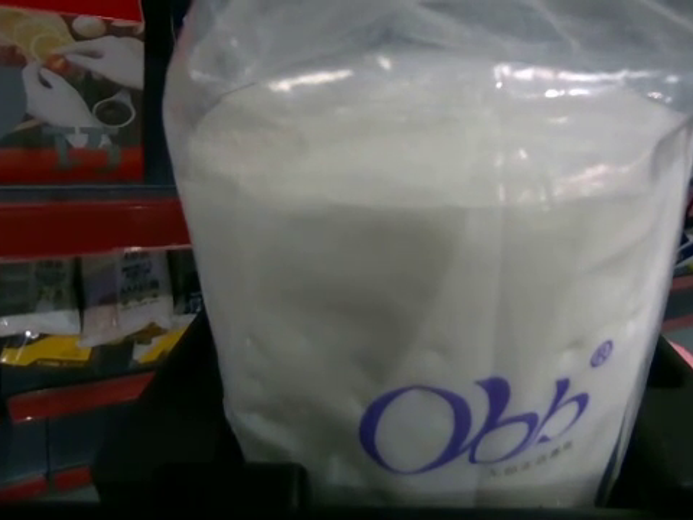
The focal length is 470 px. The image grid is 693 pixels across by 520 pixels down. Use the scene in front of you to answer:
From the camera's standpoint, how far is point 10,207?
27.9 cm

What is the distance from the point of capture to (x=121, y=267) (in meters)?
0.638

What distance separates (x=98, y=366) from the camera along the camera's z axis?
646mm

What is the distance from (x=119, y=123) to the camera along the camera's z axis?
27.8 centimetres

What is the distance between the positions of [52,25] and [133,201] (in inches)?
4.34

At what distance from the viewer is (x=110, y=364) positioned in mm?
651

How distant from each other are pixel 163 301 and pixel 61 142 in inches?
14.88

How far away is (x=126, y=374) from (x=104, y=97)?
0.494m

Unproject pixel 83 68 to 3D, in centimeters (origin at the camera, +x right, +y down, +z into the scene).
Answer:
(-13.1, -9.5, 24.3)

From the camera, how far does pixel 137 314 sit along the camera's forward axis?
2.040 feet

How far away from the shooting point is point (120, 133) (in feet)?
0.931

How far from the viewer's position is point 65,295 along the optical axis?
63.4 cm

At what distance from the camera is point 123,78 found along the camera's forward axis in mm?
253

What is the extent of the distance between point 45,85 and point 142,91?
0.044 m

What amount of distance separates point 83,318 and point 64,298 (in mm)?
35

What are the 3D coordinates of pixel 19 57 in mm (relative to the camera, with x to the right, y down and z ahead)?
(-153, -95, 230)

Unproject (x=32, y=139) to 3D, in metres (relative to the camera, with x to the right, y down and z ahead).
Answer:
(-0.173, -0.067, 0.271)
